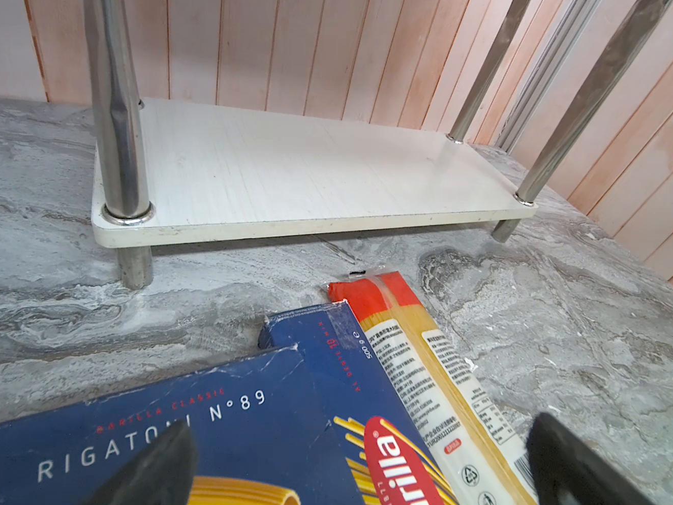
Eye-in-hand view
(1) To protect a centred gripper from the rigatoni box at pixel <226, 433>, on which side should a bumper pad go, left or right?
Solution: left
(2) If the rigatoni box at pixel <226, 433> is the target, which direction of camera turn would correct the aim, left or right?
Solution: left
